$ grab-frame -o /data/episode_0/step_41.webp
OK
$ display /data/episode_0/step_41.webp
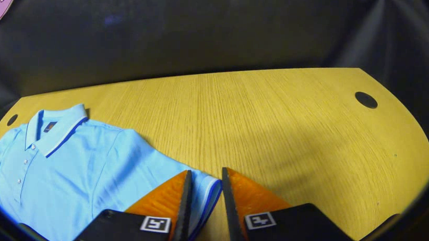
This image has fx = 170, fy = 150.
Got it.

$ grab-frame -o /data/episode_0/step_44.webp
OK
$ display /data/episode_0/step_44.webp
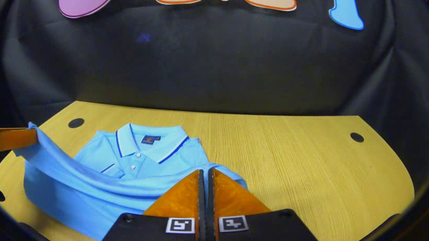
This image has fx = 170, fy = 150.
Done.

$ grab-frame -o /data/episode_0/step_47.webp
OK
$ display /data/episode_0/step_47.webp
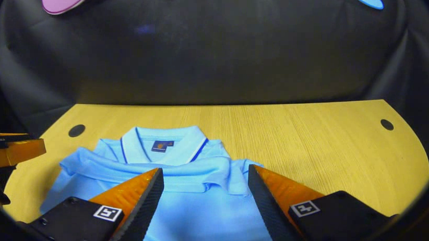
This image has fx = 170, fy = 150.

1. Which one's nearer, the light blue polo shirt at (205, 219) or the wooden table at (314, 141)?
light blue polo shirt
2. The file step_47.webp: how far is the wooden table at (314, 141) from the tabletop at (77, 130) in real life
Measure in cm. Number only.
54.1
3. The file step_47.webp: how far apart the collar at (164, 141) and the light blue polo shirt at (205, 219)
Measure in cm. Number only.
19.1
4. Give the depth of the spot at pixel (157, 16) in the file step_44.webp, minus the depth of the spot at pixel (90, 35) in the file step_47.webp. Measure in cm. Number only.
5.3
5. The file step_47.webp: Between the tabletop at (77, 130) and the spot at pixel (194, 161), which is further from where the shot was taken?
tabletop at (77, 130)
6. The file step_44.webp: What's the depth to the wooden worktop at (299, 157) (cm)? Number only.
32.4
